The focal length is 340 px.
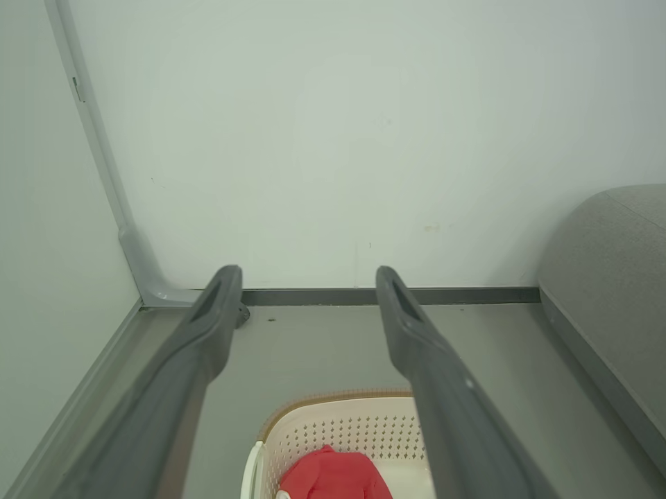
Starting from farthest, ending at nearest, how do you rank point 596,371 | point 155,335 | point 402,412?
point 155,335, point 596,371, point 402,412

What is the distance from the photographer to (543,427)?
1.929ft

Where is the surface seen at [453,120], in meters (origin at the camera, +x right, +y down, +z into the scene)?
(0.213, -0.228, 0.622)

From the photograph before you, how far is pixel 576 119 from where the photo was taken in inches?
24.74

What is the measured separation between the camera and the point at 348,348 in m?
0.722

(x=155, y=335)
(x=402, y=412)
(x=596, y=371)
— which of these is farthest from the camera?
(x=155, y=335)

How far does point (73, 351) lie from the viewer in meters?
0.506

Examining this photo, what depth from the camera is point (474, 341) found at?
753 mm

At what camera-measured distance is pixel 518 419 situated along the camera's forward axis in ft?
1.958

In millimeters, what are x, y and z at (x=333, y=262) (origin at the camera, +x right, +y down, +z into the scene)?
(1, 31, 772)

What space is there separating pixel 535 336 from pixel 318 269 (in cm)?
50.6

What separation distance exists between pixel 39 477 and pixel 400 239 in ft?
2.448

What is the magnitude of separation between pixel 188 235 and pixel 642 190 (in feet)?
2.824

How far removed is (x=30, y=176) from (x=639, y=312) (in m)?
0.907

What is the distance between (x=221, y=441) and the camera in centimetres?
53.3

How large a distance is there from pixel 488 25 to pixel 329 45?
0.250 m

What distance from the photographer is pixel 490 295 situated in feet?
2.754

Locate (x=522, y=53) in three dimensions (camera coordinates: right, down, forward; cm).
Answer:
(30.6, -31.7, 56.9)

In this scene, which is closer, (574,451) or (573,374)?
(574,451)

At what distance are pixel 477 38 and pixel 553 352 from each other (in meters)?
0.627

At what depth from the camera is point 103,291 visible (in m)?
0.593

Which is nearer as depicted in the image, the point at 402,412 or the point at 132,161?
the point at 402,412

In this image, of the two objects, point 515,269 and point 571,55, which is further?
point 515,269
